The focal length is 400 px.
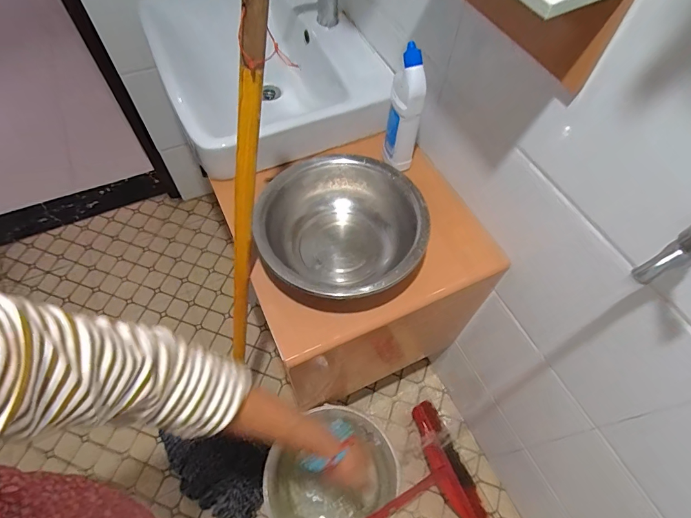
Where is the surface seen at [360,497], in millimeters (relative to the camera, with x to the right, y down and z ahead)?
(41, 636, 1068)

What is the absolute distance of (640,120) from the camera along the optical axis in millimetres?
448

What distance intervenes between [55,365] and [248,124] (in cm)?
35.3

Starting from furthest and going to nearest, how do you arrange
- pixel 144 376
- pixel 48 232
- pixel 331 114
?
1. pixel 48 232
2. pixel 331 114
3. pixel 144 376

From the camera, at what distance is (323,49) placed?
1.007m

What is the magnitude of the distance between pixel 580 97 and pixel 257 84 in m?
0.394

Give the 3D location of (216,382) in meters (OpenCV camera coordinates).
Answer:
(-0.122, 0.116, 0.378)

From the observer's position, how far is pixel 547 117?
550 mm

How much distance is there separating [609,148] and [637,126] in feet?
0.128

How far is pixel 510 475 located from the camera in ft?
3.706

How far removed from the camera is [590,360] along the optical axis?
2.094 ft

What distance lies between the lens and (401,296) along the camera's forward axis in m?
0.700

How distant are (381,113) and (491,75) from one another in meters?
0.224

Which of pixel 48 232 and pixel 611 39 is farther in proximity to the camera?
pixel 48 232

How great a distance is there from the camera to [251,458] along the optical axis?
111.7 cm

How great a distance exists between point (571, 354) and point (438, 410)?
25.47 inches

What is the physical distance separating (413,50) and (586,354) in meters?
0.573

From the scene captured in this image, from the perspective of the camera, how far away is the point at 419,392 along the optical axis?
4.167ft

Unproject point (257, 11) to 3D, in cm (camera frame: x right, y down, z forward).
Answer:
(-8.9, -25.1, 40.5)

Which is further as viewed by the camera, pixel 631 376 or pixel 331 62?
pixel 331 62

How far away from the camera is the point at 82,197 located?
1.718m

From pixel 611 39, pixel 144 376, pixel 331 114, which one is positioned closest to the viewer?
pixel 144 376

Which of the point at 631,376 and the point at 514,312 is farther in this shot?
the point at 514,312
